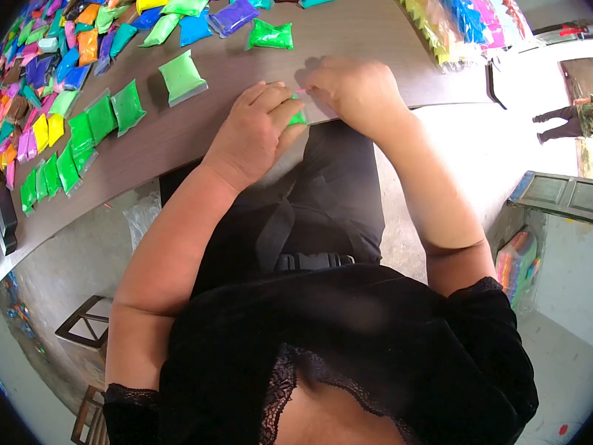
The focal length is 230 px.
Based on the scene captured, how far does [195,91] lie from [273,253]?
23.4cm

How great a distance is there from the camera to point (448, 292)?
8.09 inches

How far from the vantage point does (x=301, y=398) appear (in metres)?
0.143

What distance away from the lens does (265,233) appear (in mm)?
277

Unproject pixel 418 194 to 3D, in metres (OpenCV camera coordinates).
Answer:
(0.143, -0.032, 0.240)

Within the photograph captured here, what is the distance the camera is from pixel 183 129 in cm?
25.8

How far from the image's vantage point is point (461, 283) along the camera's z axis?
0.656ft

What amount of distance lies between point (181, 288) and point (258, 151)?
17.7 cm

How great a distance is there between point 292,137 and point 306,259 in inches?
5.94

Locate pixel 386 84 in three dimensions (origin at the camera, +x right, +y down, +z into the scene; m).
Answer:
(0.095, -0.147, 0.198)

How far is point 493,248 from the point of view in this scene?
1227mm

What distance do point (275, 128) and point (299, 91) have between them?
0.087 metres

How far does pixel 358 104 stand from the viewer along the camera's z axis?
0.200 metres

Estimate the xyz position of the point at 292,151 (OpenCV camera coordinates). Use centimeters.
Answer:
(-1.6, -29.1, 90.9)

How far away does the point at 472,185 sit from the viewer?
1.091m

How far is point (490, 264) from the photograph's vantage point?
20.4cm
